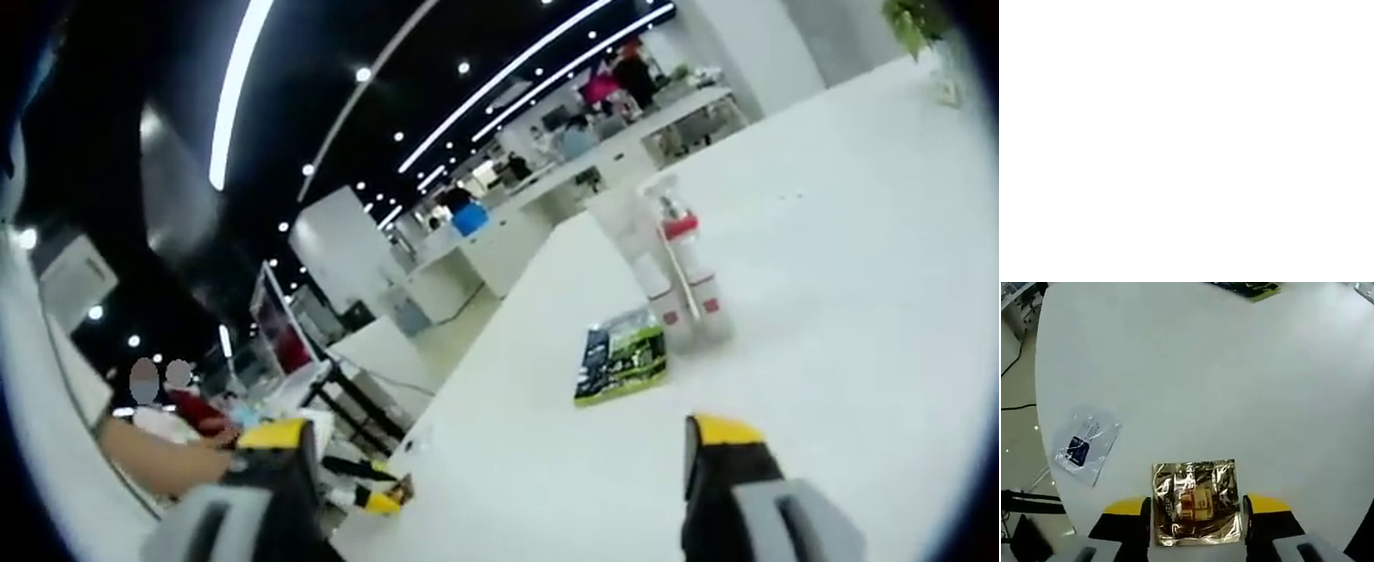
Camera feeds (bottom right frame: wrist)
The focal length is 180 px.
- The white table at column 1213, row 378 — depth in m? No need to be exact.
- About 0.17 m
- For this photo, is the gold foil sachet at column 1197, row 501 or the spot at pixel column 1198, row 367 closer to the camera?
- The gold foil sachet at column 1197, row 501
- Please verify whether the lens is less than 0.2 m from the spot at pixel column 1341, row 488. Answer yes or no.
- Yes
